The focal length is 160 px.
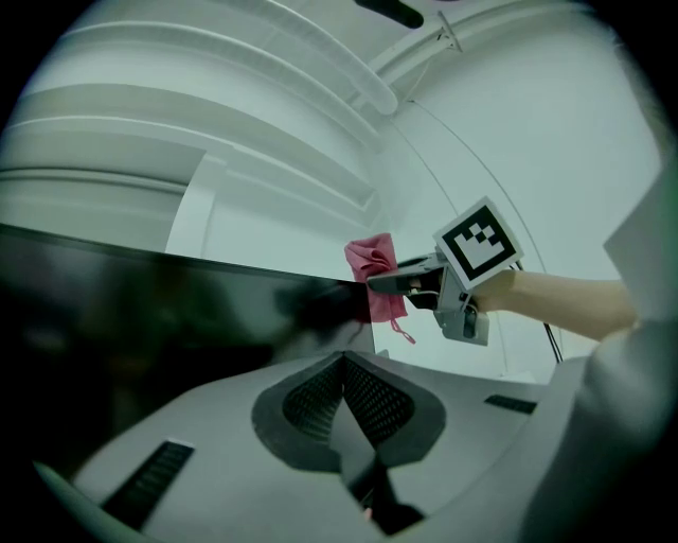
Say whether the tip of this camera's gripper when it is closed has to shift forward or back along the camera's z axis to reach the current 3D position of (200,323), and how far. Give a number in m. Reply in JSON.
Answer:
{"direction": "back", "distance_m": 0.025}

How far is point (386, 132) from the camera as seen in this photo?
1.01 metres

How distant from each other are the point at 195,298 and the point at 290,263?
1.576ft

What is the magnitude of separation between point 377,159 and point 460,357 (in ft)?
4.55

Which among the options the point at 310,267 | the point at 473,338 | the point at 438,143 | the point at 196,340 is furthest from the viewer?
the point at 438,143

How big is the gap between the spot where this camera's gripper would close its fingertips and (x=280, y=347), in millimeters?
60

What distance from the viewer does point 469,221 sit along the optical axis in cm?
12.1

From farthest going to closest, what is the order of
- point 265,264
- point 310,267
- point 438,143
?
1. point 438,143
2. point 310,267
3. point 265,264

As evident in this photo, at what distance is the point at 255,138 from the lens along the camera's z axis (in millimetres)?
560

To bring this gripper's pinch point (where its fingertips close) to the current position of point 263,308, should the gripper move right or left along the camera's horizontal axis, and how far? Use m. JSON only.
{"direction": "left", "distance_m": 0.070}

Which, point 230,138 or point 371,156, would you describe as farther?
point 371,156

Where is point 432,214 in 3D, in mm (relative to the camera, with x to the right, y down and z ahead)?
(526, -316, 789)

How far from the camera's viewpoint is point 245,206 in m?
0.49

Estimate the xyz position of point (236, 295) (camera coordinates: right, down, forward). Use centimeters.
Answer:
(-7.7, 1.8, 10.8)

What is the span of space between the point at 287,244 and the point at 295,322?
48.2cm

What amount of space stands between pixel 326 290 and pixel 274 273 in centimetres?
6.6

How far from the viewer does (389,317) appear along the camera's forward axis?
0.821ft

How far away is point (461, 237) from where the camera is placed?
12.7cm

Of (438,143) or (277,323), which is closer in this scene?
(277,323)

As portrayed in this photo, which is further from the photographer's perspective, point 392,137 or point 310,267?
point 392,137

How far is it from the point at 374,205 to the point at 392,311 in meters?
0.98

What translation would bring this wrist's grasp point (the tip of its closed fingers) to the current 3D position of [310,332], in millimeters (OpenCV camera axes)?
(-35, 7, 41)

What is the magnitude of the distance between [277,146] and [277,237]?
19.44 inches

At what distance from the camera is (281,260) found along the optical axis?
535 mm

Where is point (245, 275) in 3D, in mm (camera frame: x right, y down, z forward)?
(-74, 3, 117)

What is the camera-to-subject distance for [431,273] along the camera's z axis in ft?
0.54

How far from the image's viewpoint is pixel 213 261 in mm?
101
